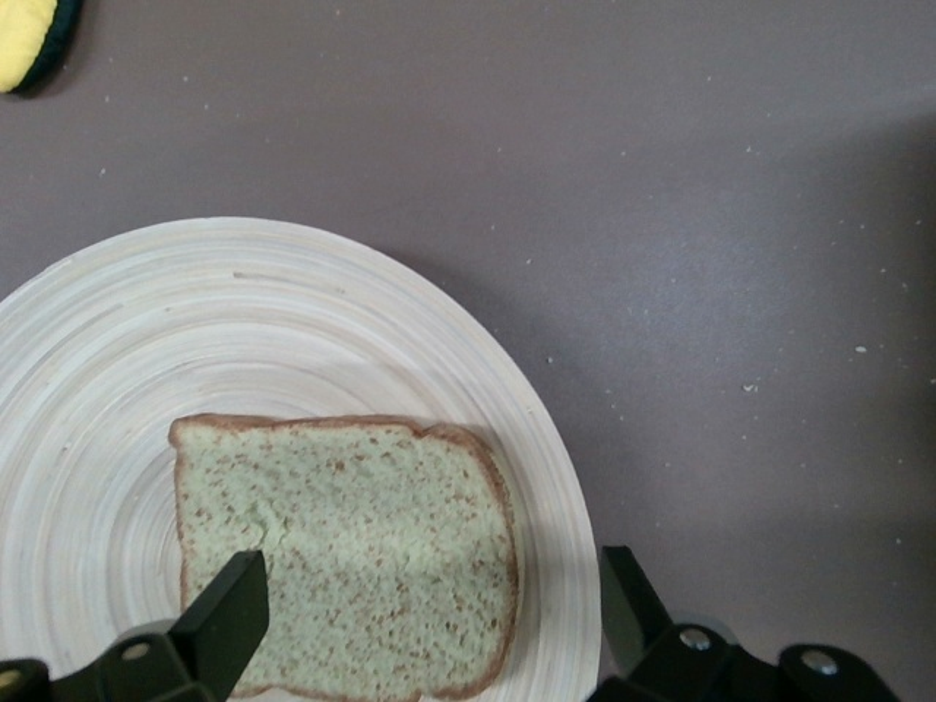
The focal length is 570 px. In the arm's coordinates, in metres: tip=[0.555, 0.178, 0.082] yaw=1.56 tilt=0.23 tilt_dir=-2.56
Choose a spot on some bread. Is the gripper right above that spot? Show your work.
Bread: pixel (378, 518)
Spot straight below the gripper: (456, 525)
Error right in the image: about -0.030 m
Error up in the image: about 0.002 m
Image right, in the arm's axes = (cos(yaw), sin(yaw)) = (cos(1.56), sin(1.56)) = (0.011, 1.000)
Image up, in the arm's axes = (-sin(yaw), cos(yaw)) = (-1.000, 0.011)
Move = error right * image right + error up * image up = -0.030 * (0.011, 1.000) + 0.002 * (-1.000, 0.011) = (-0.002, -0.030) m
New position = tip + move = (0.555, 0.178) + (-0.002, -0.030) = (0.553, 0.148) m
Length of the move = sqrt((-0.002)^2 + (-0.030)^2) = 0.030 m
Lined up (within 0.02 m)? 0.030 >= 0.02, so no
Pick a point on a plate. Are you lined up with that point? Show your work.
Plate: pixel (170, 321)
Spot straight below the gripper: (456, 525)
Error right in the image: about -0.125 m
Error up in the image: about 0.081 m
Image right, in the arm's axes = (cos(yaw), sin(yaw)) = (cos(1.56), sin(1.56)) = (0.011, 1.000)
Image up, in the arm's axes = (-sin(yaw), cos(yaw)) = (-1.000, 0.011)
Move = error right * image right + error up * image up = -0.125 * (0.011, 1.000) + 0.081 * (-1.000, 0.011) = (-0.082, -0.124) m
New position = tip + move = (0.555, 0.178) + (-0.082, -0.124) = (0.473, 0.054) m
Length of the move = sqrt((-0.082)^2 + (-0.124)^2) = 0.149 m
Lined up (within 0.02 m)? 0.149 >= 0.02, so no
